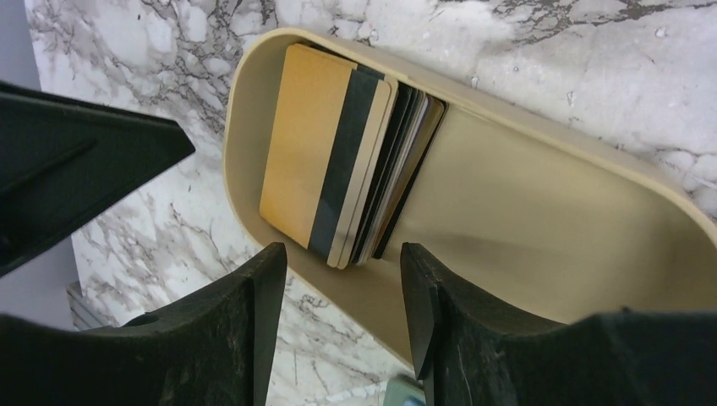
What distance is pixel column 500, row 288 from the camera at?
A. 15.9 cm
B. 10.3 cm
A
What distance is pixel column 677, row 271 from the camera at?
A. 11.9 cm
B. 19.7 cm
A
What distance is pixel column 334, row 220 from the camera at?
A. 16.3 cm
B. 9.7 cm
A
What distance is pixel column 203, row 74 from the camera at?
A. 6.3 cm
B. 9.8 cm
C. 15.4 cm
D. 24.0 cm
D
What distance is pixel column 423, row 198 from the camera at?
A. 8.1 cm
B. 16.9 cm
B
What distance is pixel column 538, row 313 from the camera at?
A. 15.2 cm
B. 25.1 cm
A
